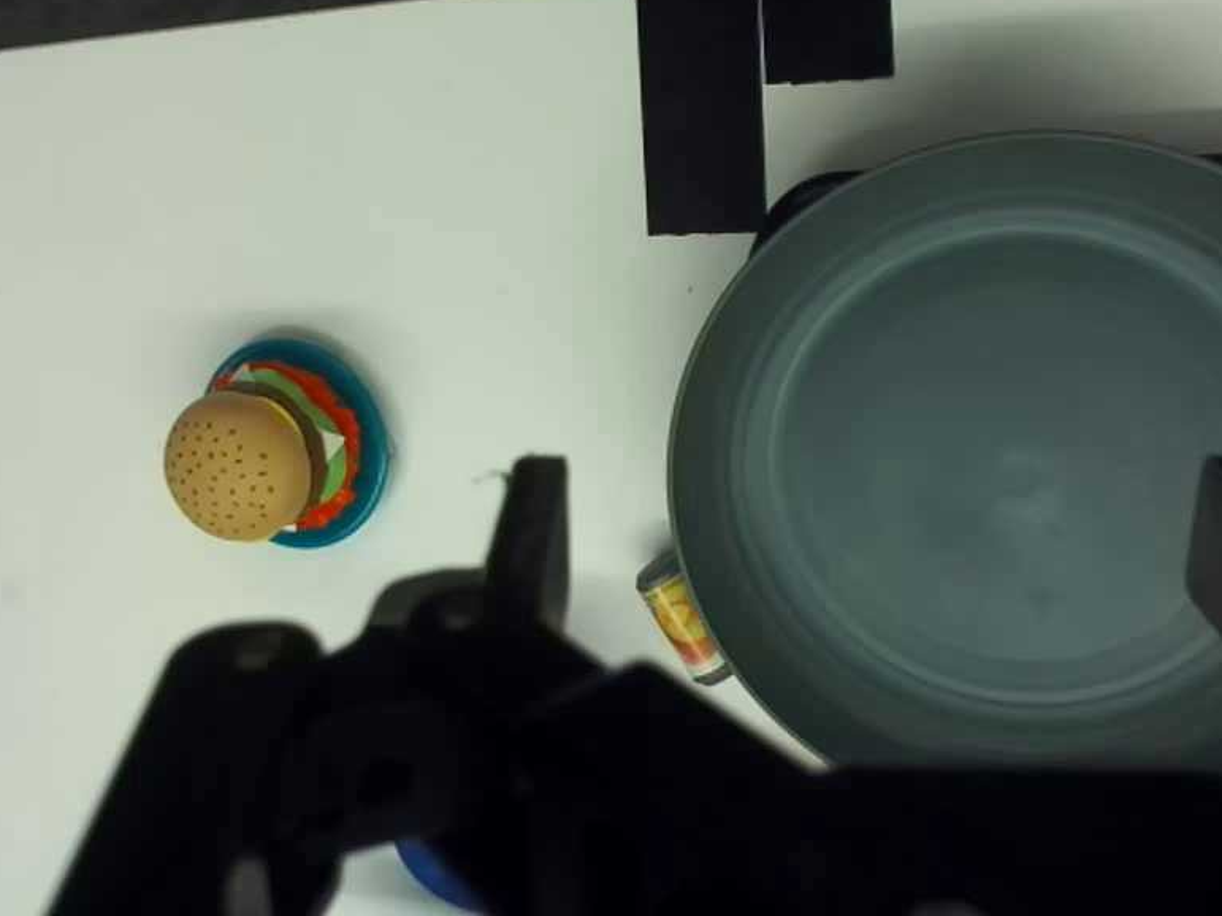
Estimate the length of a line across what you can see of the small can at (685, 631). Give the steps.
Real span ≈ 5.8 cm
Edge pixels: (651, 560), (712, 686)
Apparent span = √((712 - 651)² + (686 - 560)²) = 140 px
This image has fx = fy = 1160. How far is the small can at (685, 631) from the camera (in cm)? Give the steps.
Distance = focal length × real span / apparent span = 1160 × 5.8 / 140 = 48.1 cm
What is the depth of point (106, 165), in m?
0.553
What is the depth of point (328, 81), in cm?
51.5
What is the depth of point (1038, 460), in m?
0.441
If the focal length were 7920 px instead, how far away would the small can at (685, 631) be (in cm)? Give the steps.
Distance = focal length × real span / apparent span = 7920 × 5.8 / 140 = 328.1 cm
